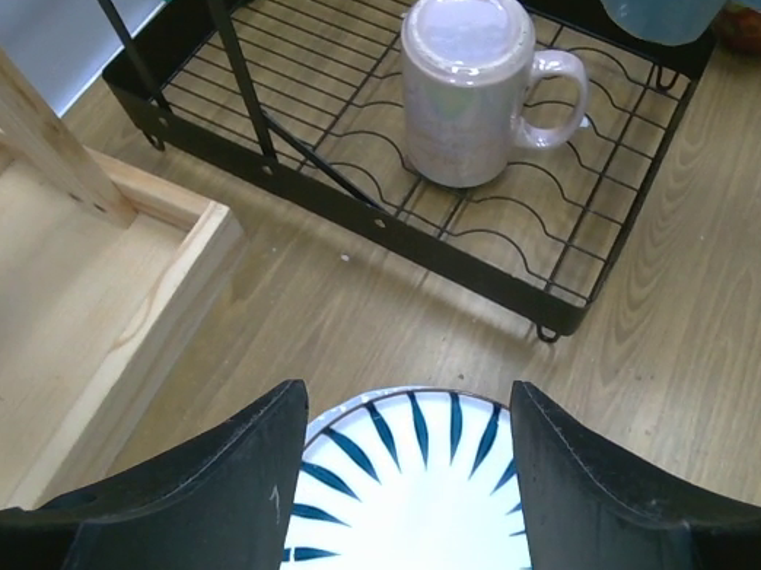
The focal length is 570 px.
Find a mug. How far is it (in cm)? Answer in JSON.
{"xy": [473, 61], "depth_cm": 34.4}
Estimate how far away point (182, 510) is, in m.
0.075
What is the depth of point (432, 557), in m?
0.338
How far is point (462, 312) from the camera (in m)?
0.438
